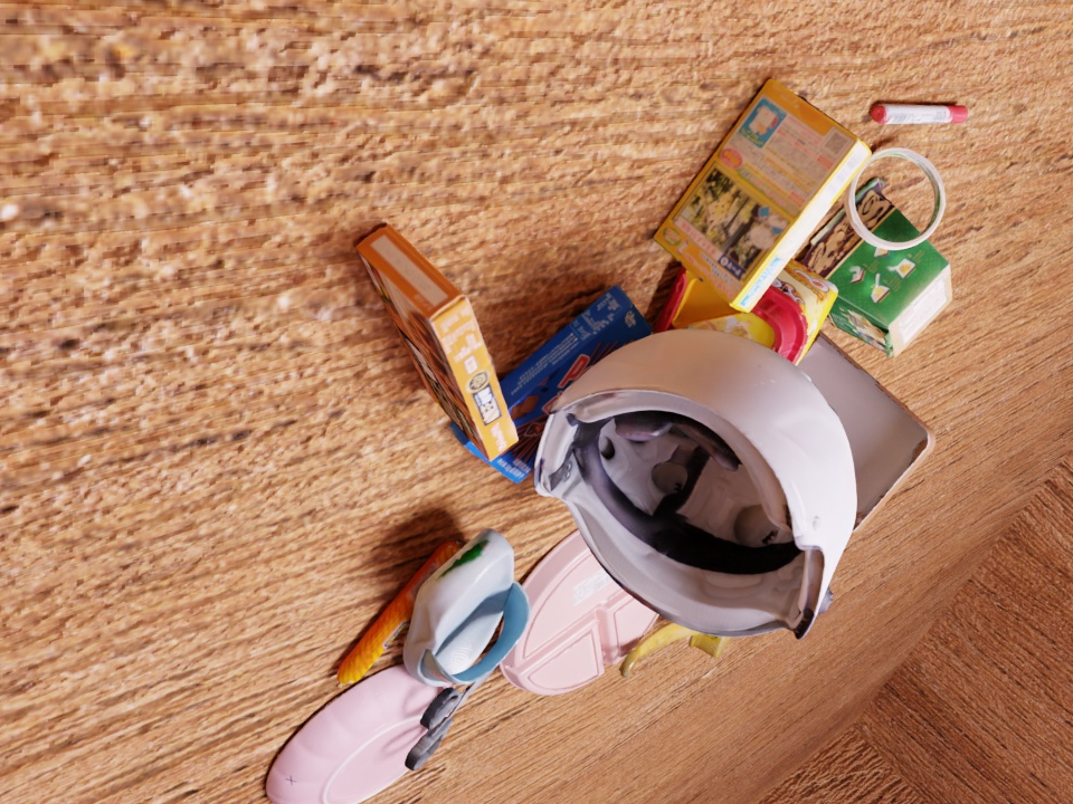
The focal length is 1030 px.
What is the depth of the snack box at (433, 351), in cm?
60.6
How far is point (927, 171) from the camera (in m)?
0.871
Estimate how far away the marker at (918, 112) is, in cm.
87.7
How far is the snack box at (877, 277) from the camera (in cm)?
93.9
